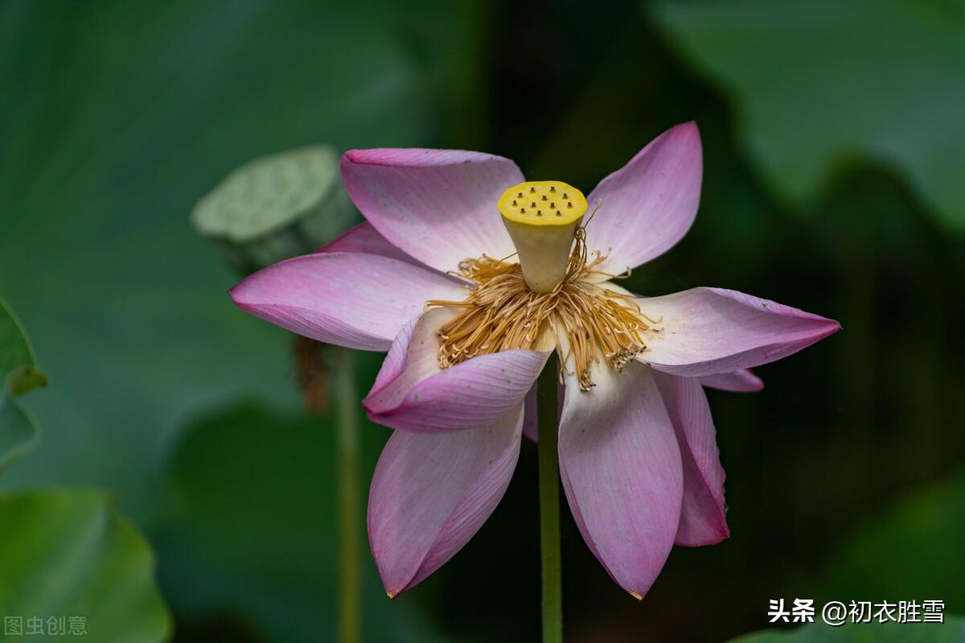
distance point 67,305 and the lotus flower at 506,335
43.0 centimeters
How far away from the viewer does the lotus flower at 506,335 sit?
54.1 centimeters
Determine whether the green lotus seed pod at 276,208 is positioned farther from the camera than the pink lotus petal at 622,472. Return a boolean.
true
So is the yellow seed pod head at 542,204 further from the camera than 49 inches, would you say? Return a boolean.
false
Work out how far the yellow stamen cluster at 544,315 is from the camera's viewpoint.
54.4 centimeters
